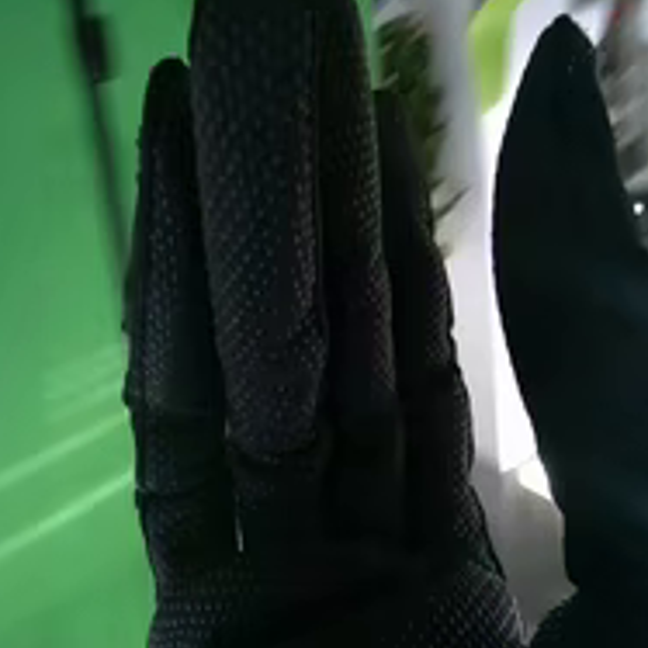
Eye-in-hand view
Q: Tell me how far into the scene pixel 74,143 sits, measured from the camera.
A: approximately 106.1cm
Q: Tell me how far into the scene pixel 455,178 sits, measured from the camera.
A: approximately 301.4cm
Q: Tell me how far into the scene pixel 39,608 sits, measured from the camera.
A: approximately 108.3cm
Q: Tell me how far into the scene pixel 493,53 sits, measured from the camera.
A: approximately 275.8cm
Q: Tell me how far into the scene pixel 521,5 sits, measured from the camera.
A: approximately 272.2cm
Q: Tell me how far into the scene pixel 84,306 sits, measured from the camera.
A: approximately 109.5cm
